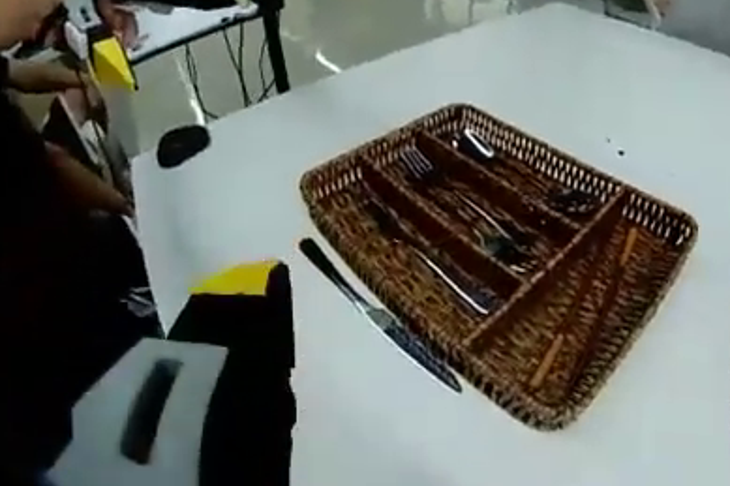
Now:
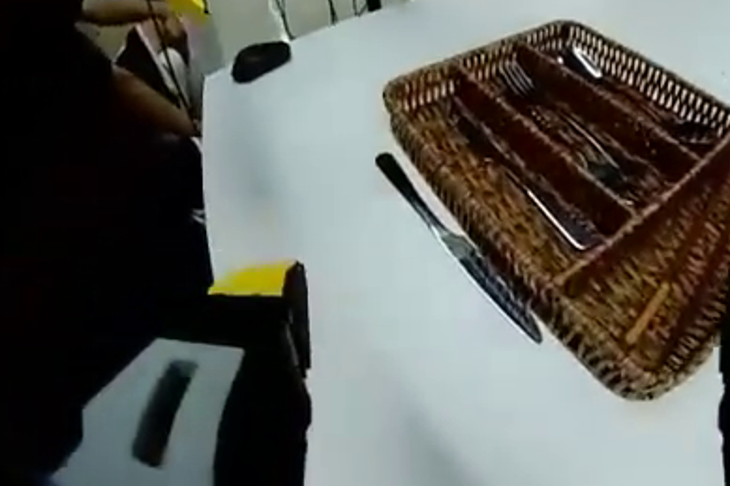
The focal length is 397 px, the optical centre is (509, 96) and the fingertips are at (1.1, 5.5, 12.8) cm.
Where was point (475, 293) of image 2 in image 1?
[401, 356]
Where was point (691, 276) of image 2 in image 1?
[583, 327]
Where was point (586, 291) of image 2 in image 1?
[492, 347]
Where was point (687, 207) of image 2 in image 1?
[575, 268]
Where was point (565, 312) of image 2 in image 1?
[475, 367]
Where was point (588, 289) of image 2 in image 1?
[494, 345]
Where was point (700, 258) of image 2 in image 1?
[590, 310]
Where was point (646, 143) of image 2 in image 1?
[535, 215]
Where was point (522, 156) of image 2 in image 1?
[426, 236]
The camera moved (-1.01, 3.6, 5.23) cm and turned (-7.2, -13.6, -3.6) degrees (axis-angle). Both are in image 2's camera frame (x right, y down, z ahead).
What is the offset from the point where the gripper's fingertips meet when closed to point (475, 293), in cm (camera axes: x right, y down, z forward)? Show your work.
In image 1: (401, 356)
Lens distortion: too large to triangulate
Depth by eye ~ 26.0 cm
Right of the camera ~ -2.4 cm
Down from the camera ~ 14.1 cm
Offset = (right, down, depth) - fingertips = (-2.4, 14.1, 26.0) - (1.1, 5.5, 12.8) = (-3.5, 8.6, 13.2) cm
Between the fingers? no
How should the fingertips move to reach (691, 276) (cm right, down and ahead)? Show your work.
In image 1: (583, 327)
Lens distortion: too large to triangulate
Depth by eye ~ 25.1 cm
Right of the camera ~ 13.5 cm
Down from the camera ~ 13.4 cm
Offset = (right, down, depth) - fingertips = (13.5, 13.4, 25.1) - (1.1, 5.5, 12.8) = (12.4, 7.9, 12.3) cm
Between the fingers? no
